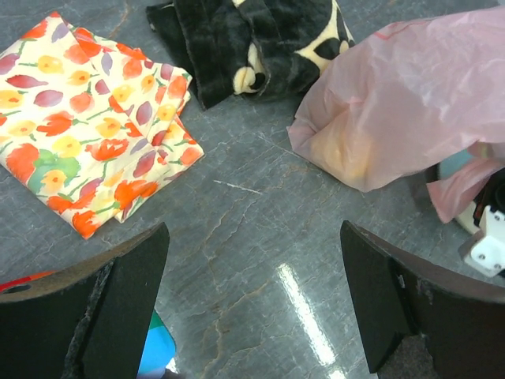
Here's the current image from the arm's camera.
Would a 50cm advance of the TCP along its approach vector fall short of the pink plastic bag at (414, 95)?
no
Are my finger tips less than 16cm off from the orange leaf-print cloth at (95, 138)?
no
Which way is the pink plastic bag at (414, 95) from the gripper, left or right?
Right for the pink plastic bag at (414, 95).
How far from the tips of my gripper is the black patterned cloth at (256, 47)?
Roughly 34cm.
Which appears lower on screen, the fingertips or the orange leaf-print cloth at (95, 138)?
The fingertips are lower in the image.
